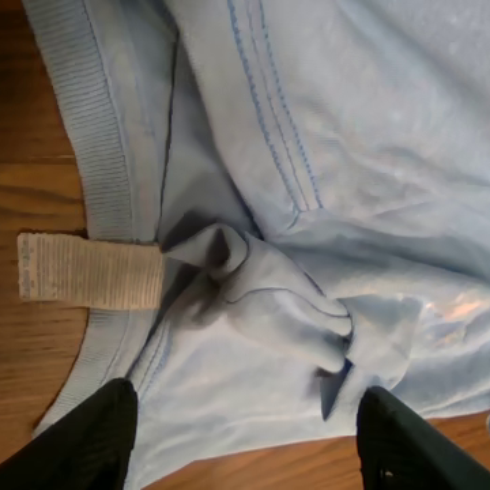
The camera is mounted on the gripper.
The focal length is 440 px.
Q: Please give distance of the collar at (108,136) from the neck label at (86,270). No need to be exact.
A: 2 inches.
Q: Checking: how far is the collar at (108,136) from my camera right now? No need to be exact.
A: 5 inches.
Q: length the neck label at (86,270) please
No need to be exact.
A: 2 inches.
